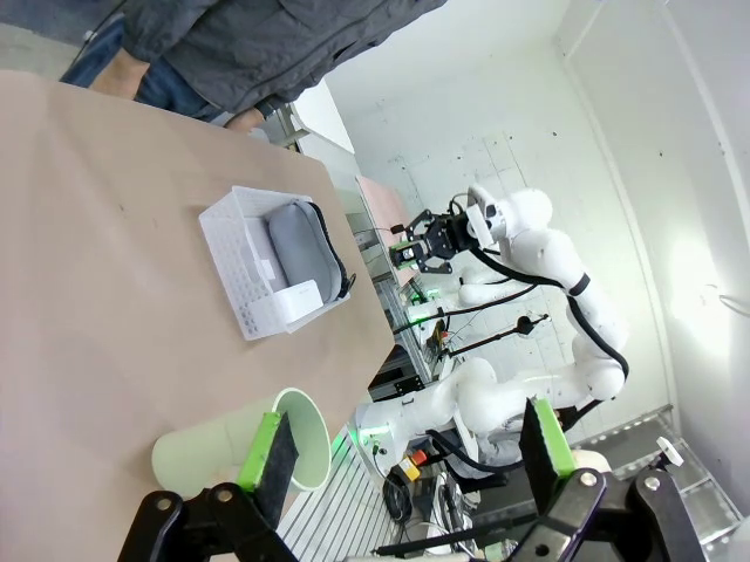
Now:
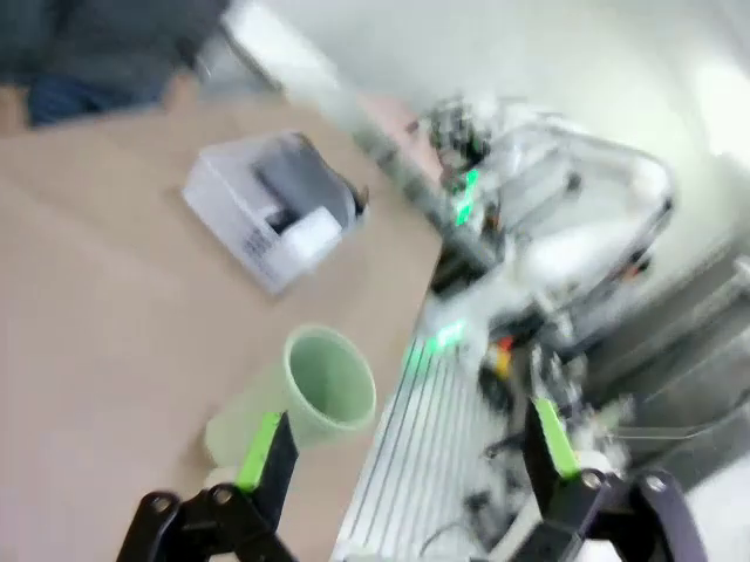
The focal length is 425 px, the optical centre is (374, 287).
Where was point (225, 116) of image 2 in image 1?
[255, 158]
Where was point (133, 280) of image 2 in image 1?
[134, 278]
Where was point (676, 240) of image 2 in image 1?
[604, 409]
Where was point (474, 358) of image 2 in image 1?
[387, 462]
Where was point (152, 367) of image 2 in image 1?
[127, 367]
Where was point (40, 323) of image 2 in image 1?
[41, 279]
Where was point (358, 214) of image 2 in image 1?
[340, 296]
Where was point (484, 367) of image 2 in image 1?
[395, 473]
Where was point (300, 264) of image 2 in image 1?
[282, 323]
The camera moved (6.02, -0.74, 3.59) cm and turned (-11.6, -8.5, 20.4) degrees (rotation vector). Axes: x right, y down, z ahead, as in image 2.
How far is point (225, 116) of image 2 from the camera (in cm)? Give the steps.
Same point in image 1: (255, 158)
Lens distortion: too large to triangulate
Depth ≈ 73.4 cm
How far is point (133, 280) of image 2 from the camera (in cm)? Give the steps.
Same point in image 1: (134, 278)
Lens distortion: too large to triangulate
Depth ≈ 40.6 cm
